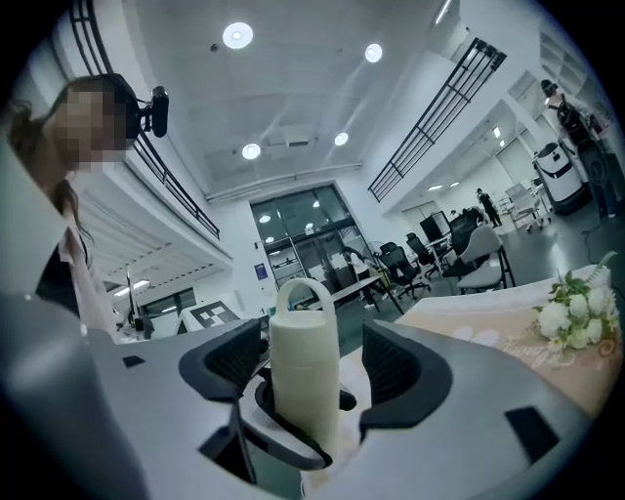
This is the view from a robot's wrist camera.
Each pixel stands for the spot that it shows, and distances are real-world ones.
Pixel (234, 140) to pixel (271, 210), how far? 8.6 feet
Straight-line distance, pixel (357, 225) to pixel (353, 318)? 11.8 feet
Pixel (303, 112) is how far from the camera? 10.9 feet
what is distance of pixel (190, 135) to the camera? 8.4 feet
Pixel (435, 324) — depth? 1.2 feet
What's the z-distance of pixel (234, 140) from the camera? 10.9 feet
